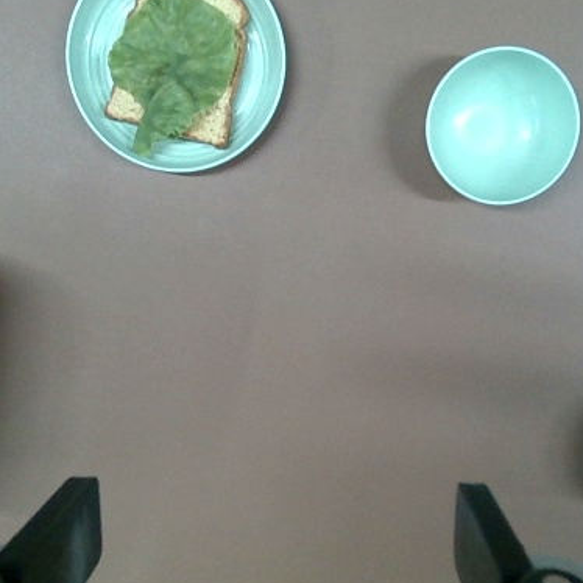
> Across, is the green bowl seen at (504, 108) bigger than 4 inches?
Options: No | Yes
Yes
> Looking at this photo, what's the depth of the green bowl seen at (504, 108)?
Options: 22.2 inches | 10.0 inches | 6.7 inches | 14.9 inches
22.2 inches
